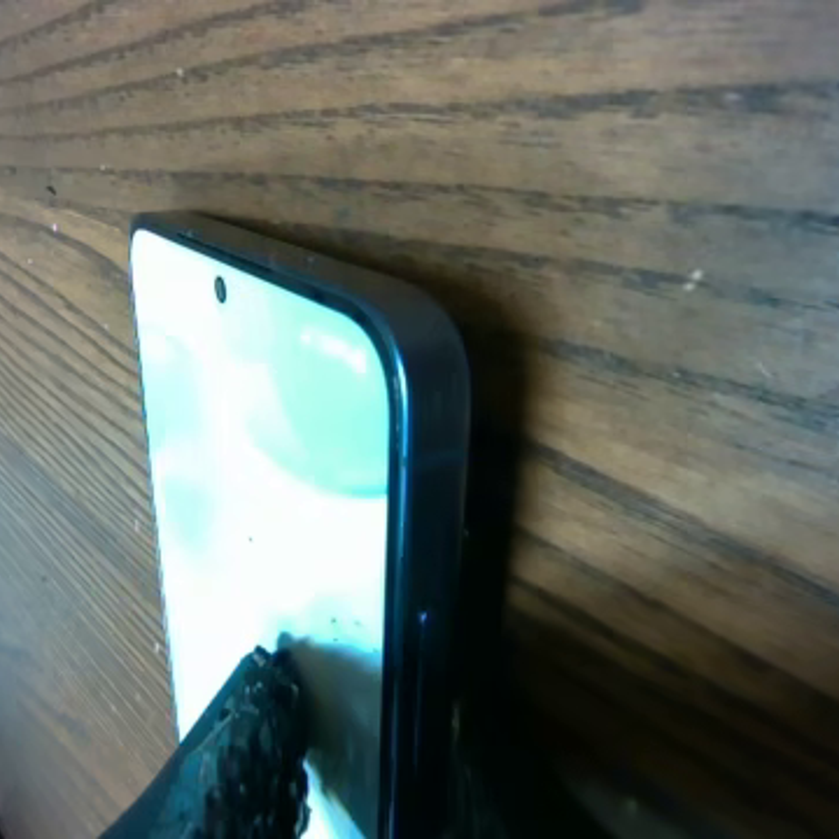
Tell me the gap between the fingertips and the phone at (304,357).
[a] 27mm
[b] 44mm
[b] 44mm
